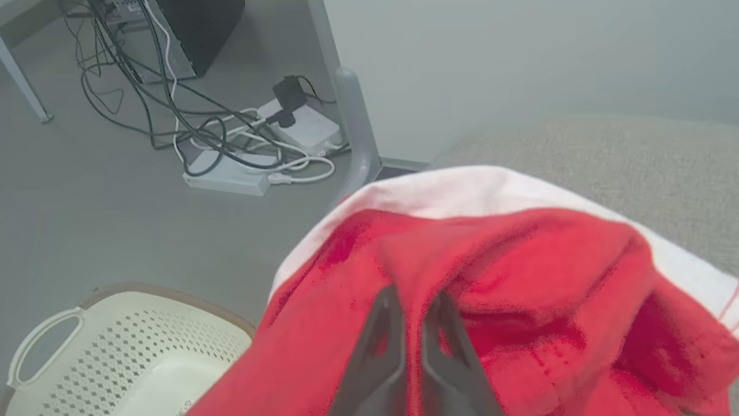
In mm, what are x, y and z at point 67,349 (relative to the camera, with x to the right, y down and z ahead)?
(-390, 184, 601)

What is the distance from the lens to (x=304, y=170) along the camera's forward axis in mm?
1001

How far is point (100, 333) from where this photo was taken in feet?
2.073

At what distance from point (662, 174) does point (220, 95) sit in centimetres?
120.6

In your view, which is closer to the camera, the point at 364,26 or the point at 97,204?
the point at 364,26

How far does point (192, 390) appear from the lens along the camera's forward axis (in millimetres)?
650

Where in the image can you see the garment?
(568, 347)

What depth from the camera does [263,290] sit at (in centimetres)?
76.8

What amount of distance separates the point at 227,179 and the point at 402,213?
0.874m

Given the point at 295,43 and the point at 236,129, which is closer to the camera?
the point at 236,129

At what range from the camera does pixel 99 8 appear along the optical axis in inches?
46.79

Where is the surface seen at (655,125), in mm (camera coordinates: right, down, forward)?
(206, -61, 312)

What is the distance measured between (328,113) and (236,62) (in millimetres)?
453

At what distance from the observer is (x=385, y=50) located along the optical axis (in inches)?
25.90

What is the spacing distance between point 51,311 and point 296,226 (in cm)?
45.7

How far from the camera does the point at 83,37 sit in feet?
5.514

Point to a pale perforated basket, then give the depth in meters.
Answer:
(109, 376), 0.644 meters

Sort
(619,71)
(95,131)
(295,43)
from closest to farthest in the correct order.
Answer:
(619,71) < (95,131) < (295,43)

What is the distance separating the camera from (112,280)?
2.830ft
